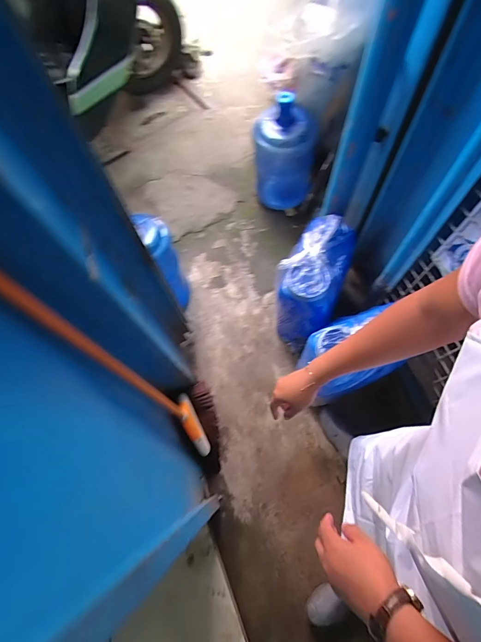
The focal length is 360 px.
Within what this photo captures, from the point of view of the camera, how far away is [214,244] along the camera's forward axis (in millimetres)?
1589

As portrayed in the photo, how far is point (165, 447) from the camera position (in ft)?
3.108

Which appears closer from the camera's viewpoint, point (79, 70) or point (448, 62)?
point (448, 62)

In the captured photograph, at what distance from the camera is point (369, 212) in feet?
3.541

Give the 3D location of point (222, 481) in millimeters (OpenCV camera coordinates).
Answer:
(-62, 546, 1215)

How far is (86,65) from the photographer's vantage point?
1305mm

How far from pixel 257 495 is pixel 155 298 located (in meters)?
0.755

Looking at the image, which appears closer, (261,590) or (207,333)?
(261,590)

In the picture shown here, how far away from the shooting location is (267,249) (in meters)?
1.524

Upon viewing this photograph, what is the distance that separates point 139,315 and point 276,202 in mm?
1036

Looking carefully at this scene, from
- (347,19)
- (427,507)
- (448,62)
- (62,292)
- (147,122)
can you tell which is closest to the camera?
(427,507)

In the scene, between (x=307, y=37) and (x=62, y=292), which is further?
(x=307, y=37)

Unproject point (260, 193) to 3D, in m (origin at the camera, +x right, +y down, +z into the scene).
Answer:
(0.093, -0.594, 1.657)

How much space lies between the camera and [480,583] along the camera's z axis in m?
0.215

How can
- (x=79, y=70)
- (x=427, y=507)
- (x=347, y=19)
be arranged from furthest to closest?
1. (x=79, y=70)
2. (x=347, y=19)
3. (x=427, y=507)

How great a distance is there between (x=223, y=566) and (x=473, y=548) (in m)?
1.076

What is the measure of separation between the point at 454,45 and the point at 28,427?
1.030 m

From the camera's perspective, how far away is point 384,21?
69.3 centimetres

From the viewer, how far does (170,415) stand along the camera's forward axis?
3.307ft

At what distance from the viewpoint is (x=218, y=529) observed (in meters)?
1.159

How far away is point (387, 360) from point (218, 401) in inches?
34.12

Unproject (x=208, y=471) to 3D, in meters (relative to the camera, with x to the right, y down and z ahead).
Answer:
(-0.109, 0.514, 1.216)

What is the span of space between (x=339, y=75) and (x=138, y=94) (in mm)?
1042
